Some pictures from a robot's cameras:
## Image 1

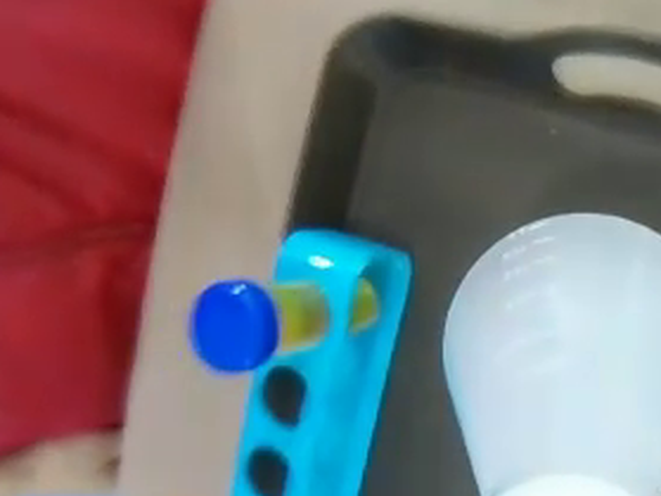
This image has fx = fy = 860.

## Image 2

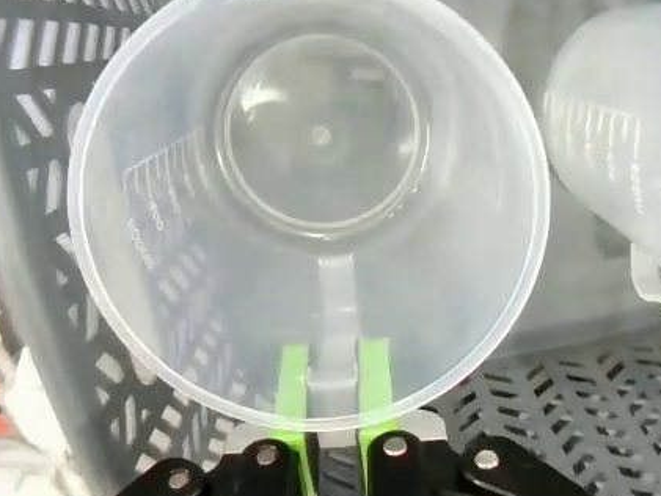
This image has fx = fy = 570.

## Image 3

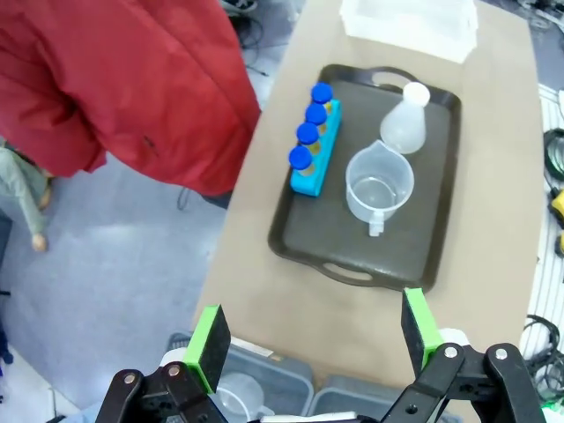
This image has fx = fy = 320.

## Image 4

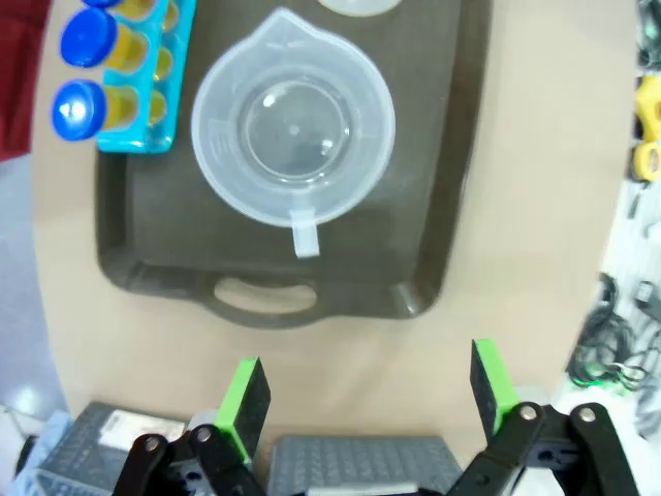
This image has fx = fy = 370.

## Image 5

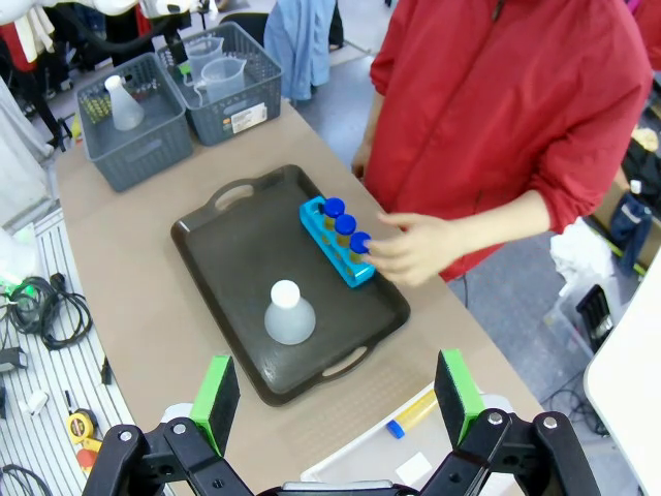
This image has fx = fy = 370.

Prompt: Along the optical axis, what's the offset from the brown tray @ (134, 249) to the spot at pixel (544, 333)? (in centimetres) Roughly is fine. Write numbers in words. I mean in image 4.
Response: eight centimetres

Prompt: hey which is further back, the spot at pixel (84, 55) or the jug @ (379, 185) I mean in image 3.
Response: the jug @ (379, 185)

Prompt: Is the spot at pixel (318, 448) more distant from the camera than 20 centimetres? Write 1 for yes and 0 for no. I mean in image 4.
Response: 1

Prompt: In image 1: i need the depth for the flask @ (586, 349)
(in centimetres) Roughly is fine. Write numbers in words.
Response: eighteen centimetres

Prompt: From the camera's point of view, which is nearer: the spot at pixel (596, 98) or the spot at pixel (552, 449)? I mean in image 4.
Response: the spot at pixel (552, 449)

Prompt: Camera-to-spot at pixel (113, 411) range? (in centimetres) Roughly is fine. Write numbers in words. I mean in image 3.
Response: seven centimetres

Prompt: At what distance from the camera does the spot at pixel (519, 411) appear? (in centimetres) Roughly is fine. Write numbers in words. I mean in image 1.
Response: seventeen centimetres

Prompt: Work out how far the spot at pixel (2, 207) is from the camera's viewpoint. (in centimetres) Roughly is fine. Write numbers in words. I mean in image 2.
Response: eleven centimetres

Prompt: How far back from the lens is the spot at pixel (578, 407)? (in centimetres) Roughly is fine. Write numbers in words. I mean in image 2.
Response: twenty-one centimetres

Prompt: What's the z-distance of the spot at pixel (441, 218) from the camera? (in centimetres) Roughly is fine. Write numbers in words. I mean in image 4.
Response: twenty-nine centimetres

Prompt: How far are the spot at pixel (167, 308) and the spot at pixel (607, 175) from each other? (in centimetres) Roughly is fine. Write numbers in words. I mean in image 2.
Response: thirteen centimetres

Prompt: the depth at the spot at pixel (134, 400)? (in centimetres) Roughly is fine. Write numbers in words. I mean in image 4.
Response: thirty-five centimetres

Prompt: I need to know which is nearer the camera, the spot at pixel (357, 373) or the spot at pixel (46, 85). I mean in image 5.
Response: the spot at pixel (357, 373)

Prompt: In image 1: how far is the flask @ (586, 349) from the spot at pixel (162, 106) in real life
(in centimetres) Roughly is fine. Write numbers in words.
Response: thirty-four centimetres

